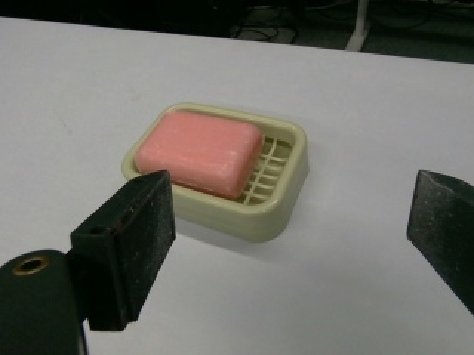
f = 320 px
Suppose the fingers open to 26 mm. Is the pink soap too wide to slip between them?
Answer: yes
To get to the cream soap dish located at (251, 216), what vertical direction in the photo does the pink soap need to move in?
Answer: down
